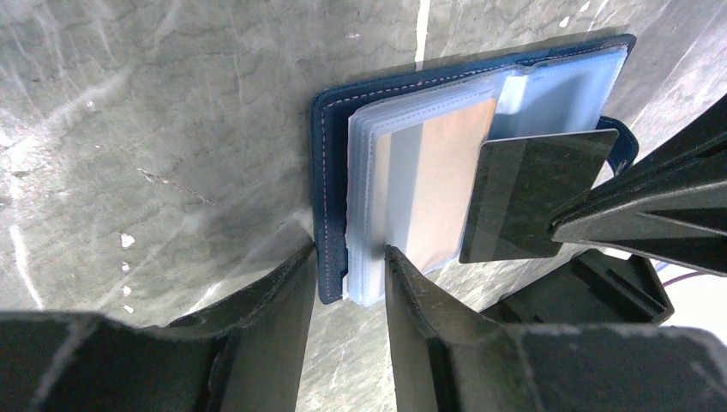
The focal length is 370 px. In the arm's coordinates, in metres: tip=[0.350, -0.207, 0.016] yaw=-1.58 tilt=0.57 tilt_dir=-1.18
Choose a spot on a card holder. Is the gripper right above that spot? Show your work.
Card holder: at (344, 99)
Going straight down, the gripper lands at: (347, 251)
Gap right in the image ≈ 0.001 m
Gap up in the image ≈ 0.063 m
Image right, in the arm's axes = (cos(yaw), sin(yaw)) = (cos(-1.58), sin(-1.58)) = (-0.009, -1.000)
Image up, in the arm's axes = (-sin(yaw), cos(yaw)) = (1.000, -0.009)
Move = gap right * image right + gap up * image up = 0.001 * (-0.009, -1.000) + 0.063 * (1.000, -0.009) = (0.063, -0.002) m
New position = tip + move = (0.350, -0.207) + (0.063, -0.002) = (0.413, -0.209) m
Length of the move = sqrt(0.063^2 + (-0.002)^2) = 0.063 m
Lined up (within 0.02 m)? 0.063 >= 0.02, so no
